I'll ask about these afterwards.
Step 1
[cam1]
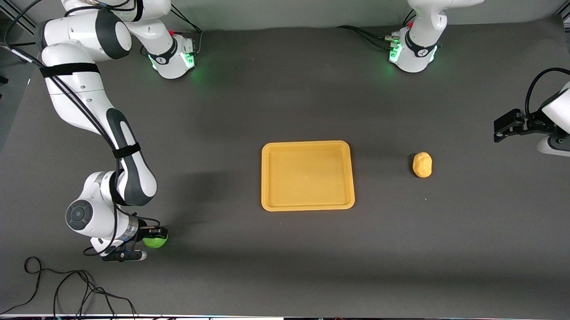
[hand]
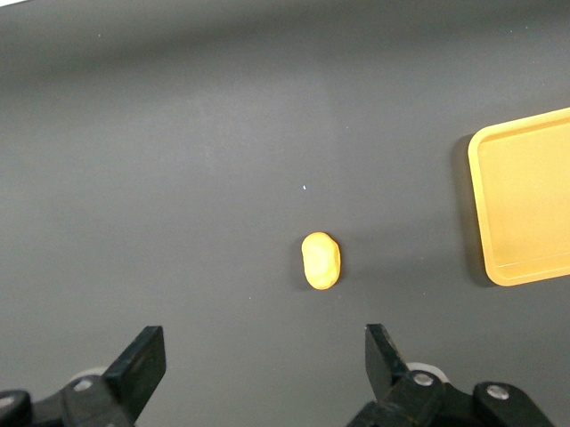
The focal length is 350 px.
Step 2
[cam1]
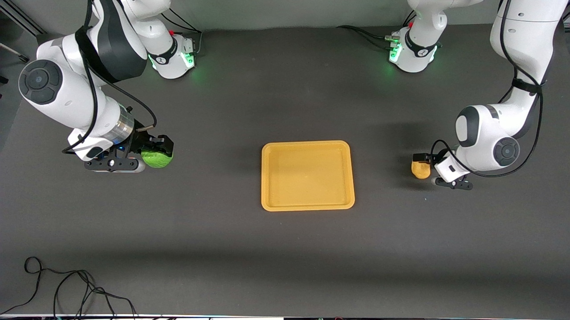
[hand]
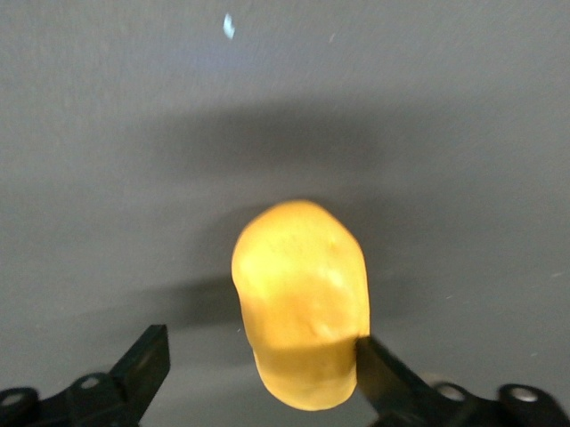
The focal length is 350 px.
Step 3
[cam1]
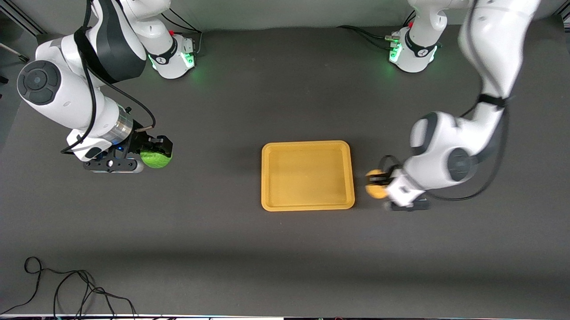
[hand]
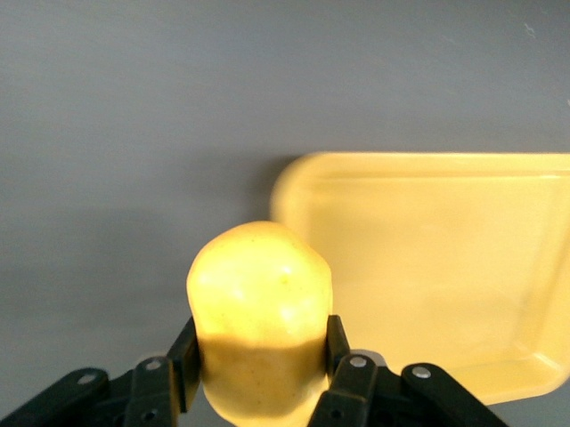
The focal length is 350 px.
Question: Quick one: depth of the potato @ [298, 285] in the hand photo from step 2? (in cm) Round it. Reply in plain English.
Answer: The camera depth at the potato @ [298, 285] in the hand photo from step 2 is 13 cm.

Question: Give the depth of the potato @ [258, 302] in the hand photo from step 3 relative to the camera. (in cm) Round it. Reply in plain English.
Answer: Seen from the camera, the potato @ [258, 302] in the hand photo from step 3 lies at a depth of 13 cm.

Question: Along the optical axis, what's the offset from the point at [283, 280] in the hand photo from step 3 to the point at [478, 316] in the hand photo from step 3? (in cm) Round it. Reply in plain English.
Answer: How much farther the point at [478, 316] in the hand photo from step 3 is than the point at [283, 280] in the hand photo from step 3 from the camera: 21 cm.

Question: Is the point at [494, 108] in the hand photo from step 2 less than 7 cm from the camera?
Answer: no

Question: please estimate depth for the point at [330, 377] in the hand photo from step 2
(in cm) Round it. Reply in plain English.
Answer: Along the camera's viewing axis, the point at [330, 377] in the hand photo from step 2 is 14 cm out.

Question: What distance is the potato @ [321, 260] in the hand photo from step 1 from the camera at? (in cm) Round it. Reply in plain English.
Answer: The range from the camera to the potato @ [321, 260] in the hand photo from step 1 is 55 cm.

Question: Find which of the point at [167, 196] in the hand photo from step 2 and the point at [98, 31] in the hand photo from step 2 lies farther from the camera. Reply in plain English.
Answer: Of the point at [167, 196] in the hand photo from step 2 and the point at [98, 31] in the hand photo from step 2, the one sitting further away is the point at [167, 196] in the hand photo from step 2.

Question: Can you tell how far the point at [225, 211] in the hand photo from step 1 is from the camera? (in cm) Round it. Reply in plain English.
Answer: Relative to the camera, the point at [225, 211] in the hand photo from step 1 sits at a depth of 60 cm.

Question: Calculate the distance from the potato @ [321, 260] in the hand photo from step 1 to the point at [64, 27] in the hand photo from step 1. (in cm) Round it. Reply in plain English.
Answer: The Euclidean distance from the potato @ [321, 260] in the hand photo from step 1 to the point at [64, 27] in the hand photo from step 1 measures 57 cm.

